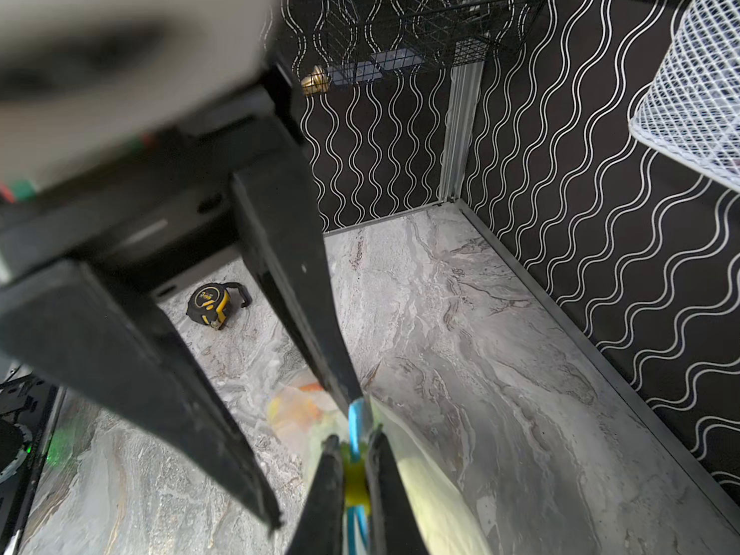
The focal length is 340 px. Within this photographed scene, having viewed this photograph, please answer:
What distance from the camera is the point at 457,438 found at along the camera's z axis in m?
0.413

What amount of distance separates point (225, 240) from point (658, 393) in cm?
54.5

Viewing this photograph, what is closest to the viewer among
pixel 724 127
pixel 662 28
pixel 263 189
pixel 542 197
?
pixel 263 189

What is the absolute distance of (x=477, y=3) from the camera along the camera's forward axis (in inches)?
15.66

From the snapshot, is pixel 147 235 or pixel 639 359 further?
pixel 639 359

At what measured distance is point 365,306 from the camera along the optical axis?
0.542 meters

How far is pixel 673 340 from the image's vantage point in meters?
0.411

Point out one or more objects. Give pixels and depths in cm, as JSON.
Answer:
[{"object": "thin light-blue zipper strip", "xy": [356, 413], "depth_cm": 9.8}]

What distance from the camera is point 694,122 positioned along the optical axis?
217mm

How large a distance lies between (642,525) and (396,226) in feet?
1.648

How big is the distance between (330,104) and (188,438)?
57.7 centimetres

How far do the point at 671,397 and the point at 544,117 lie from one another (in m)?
0.380

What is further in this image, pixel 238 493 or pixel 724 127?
pixel 724 127

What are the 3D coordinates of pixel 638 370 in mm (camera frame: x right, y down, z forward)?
(350, 113, 461)

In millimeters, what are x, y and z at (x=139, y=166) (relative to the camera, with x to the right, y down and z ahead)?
(-54, -24, 75)

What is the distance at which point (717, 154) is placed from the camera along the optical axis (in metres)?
0.212

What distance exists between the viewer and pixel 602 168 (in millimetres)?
439

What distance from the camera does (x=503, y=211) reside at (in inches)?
25.03
